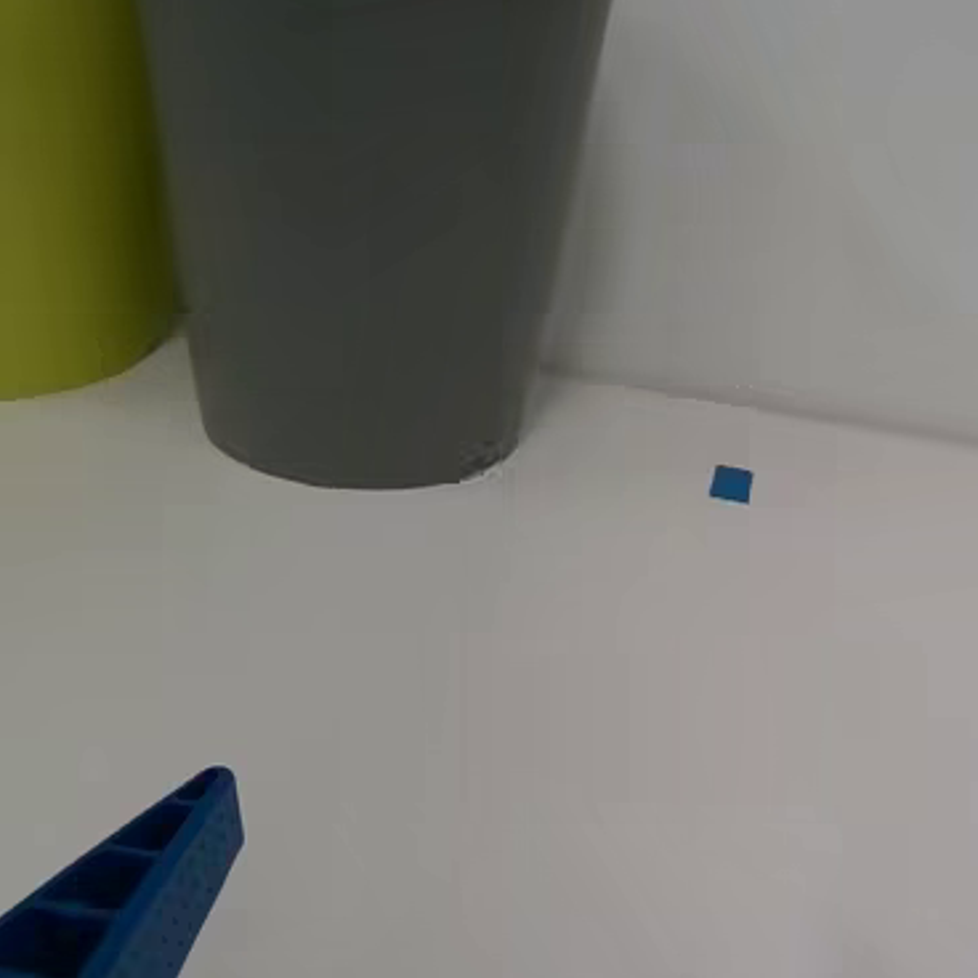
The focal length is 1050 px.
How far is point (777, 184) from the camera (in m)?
0.558
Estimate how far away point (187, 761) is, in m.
0.304
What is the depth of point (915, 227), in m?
0.560
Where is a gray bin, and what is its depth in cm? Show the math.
Pixel: (370, 184)
Edge pixels: (169, 171), (560, 234)
Apparent size = √((560 - 169)² + (234 - 171)²) = 396 px
Actual size ≈ 16.1 cm
Distance from the camera = focal length × actual size / apparent size = 1050 × 16.1 / 396 = 42.7 cm
